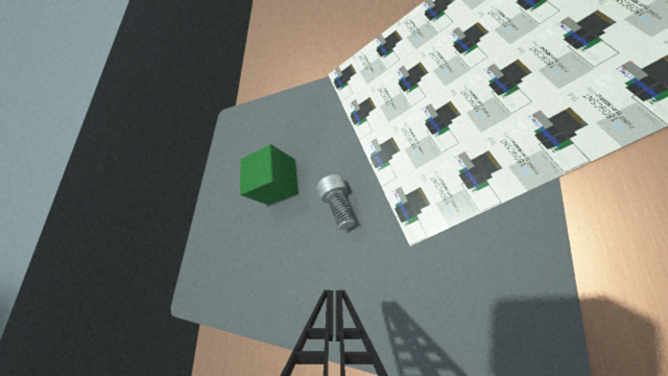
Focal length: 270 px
> Let me know the depth of the bolt at column 336, row 200.
Around 9.0 inches.
> Looking at this photo, is the surface at column 119, row 276 farther from the camera than the surface at column 439, row 130?
Yep.
> What's the depth of the cube at column 268, row 175 in this frame?
Around 9.7 inches.
> Is the surface at column 232, row 232 or the surface at column 223, row 88 the nearer one?
The surface at column 232, row 232.
> Not the pixel distance, the real one: how far is the surface at column 187, row 184 from the bolt at column 336, row 200?
Around 80.6 inches.
